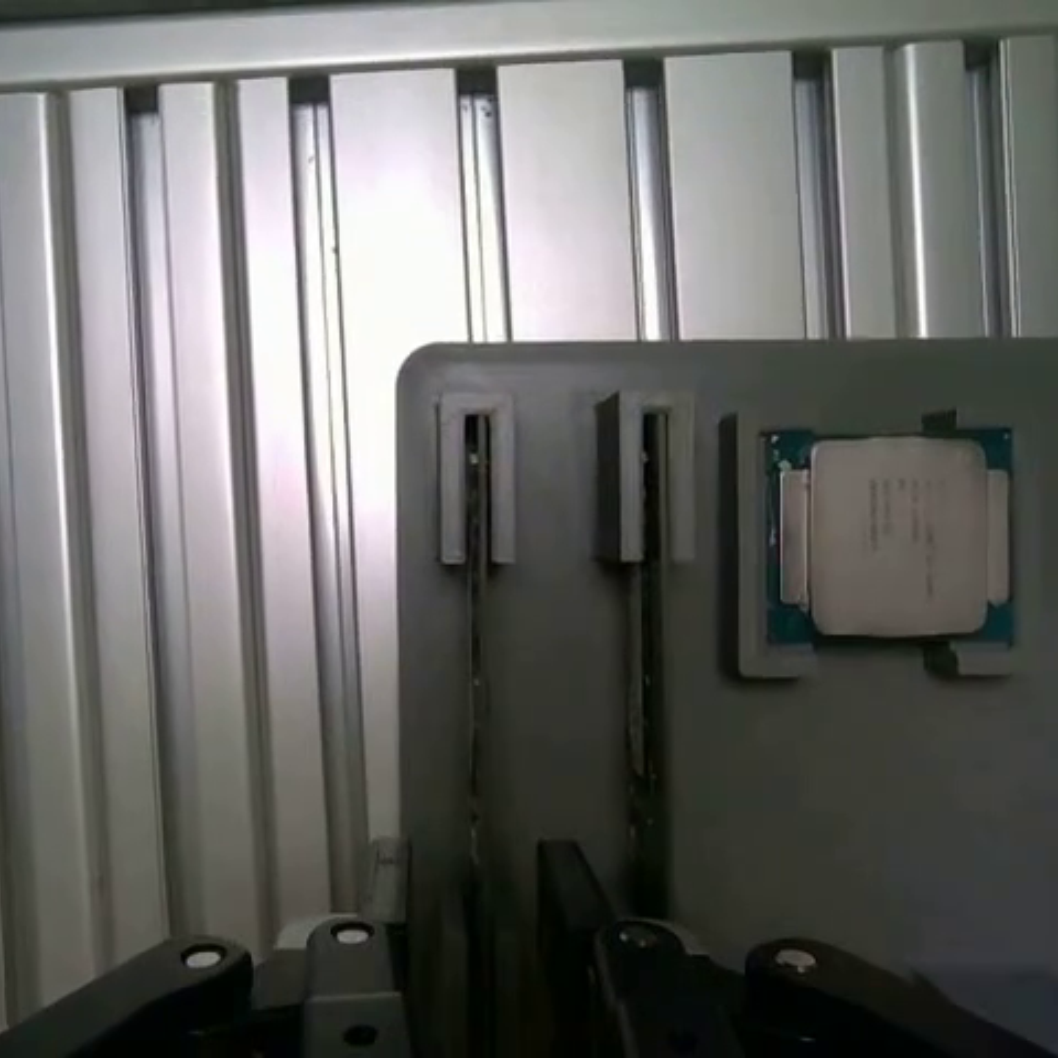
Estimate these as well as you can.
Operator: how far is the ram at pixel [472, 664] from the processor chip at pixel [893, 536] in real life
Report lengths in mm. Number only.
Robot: 94
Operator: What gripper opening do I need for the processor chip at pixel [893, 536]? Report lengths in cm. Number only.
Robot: 5.1
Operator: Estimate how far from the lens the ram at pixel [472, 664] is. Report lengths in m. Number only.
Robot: 0.196
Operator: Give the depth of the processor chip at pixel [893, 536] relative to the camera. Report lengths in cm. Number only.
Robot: 18.3
